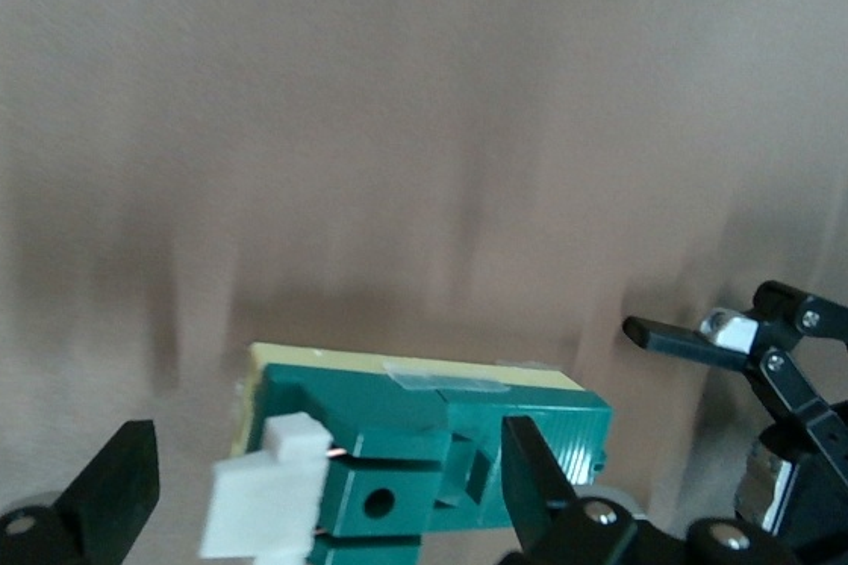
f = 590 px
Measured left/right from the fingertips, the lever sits 1.3 cm to the left.
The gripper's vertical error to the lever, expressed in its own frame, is 0.6 cm down.
